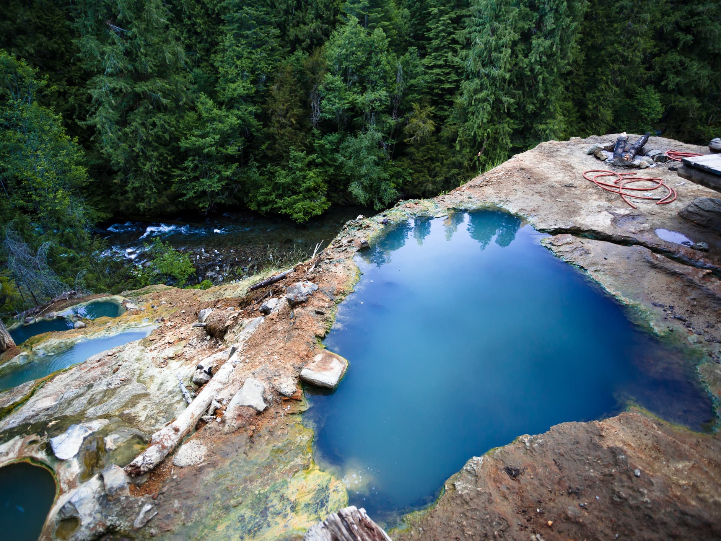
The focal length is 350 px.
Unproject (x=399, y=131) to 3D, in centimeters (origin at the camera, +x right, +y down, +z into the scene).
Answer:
(192, -694, 1728)

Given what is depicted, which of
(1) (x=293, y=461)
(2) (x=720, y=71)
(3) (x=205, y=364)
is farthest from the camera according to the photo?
(2) (x=720, y=71)

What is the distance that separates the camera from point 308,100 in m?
16.4

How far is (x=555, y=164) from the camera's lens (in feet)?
32.0

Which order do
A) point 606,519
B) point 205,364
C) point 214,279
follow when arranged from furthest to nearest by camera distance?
1. point 214,279
2. point 205,364
3. point 606,519

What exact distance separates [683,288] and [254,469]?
20.6 feet

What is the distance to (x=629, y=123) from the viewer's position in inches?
693

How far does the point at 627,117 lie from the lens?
17590 millimetres

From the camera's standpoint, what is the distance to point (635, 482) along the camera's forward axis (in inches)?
115

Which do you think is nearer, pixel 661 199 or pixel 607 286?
pixel 607 286

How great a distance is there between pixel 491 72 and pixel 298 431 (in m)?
14.7

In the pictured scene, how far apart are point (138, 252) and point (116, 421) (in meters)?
10.9

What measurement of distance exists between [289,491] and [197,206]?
51.5ft

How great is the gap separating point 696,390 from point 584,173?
6549 millimetres

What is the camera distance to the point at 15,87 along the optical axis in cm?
1200

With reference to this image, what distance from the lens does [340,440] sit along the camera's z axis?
3.69 meters

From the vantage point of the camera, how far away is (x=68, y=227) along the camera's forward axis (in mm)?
10958

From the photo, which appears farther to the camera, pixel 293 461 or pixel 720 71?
pixel 720 71

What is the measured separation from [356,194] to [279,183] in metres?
3.63

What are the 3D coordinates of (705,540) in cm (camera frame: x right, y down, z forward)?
(248, 195, 253)

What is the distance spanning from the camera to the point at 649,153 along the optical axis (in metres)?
9.27

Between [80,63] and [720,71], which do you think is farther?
[720,71]

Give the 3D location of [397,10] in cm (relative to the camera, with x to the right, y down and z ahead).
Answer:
(181, -1289, 1715)
